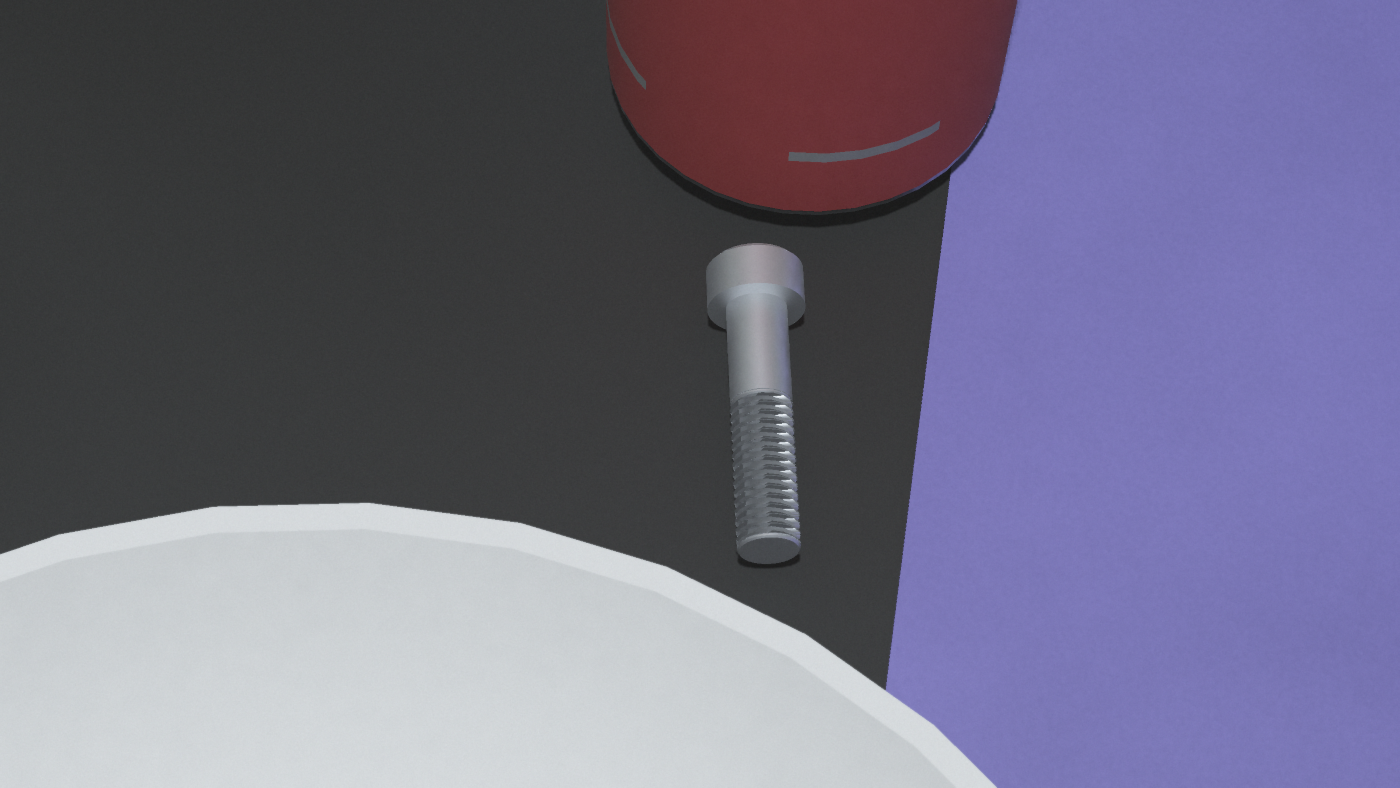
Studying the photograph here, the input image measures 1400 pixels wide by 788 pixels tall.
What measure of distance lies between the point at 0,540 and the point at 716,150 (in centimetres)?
10.1

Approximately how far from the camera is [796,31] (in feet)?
1.008

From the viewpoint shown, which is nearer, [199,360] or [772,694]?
[772,694]

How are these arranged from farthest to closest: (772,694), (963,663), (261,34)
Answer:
1. (261,34)
2. (963,663)
3. (772,694)

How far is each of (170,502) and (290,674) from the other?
0.052 meters

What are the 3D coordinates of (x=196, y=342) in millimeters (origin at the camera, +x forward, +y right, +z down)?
(335, -64, -7)

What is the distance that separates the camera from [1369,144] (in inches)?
13.91

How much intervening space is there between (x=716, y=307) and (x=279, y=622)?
8.0 cm

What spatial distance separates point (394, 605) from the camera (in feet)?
0.904

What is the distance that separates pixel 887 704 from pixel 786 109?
0.290 feet

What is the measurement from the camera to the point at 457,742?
282mm

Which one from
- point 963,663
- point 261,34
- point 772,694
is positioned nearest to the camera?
point 772,694

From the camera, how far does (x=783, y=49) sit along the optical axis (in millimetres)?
311

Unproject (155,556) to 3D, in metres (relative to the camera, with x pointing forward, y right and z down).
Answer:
(0.270, -0.056, 0.017)

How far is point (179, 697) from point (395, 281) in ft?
0.258

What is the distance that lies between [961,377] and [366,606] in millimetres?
93

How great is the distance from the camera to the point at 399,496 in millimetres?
325

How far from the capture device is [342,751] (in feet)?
0.928

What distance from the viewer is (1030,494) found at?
326 mm

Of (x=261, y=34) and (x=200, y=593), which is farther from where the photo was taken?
(x=261, y=34)

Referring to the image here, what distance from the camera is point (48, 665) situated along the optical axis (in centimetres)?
27.3

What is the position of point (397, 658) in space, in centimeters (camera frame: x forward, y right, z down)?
(27.9, -3.2, 2.8)
